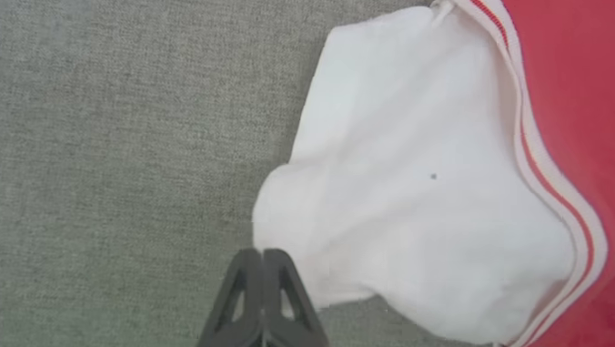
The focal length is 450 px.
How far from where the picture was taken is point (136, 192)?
15.2 centimetres

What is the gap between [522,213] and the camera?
0.160m

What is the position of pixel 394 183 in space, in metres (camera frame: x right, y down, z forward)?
(0.029, 0.004, 0.155)

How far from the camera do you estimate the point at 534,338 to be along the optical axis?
168mm

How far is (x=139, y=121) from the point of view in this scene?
0.515 ft

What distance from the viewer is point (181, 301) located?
150 mm

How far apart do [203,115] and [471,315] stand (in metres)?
0.119

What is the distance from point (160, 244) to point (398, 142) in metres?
0.091

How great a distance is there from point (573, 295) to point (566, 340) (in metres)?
0.025

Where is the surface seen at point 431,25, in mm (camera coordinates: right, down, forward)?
(46, -56, 179)

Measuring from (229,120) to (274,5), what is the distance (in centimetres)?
4.9

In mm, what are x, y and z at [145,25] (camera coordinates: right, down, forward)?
(-60, -54, 165)

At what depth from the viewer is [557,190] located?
165 mm

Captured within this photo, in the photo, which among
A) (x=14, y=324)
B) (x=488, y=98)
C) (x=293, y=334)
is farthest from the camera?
(x=488, y=98)

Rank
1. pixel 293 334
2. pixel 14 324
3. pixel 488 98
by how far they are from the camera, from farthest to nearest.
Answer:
pixel 488 98
pixel 14 324
pixel 293 334

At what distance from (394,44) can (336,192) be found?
64 mm

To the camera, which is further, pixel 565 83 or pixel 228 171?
pixel 565 83

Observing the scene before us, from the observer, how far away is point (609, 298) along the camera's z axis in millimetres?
172

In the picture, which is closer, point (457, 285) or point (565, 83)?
point (457, 285)

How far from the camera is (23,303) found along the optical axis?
0.138m

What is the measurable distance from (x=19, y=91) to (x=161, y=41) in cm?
5.3

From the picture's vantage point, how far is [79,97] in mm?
154
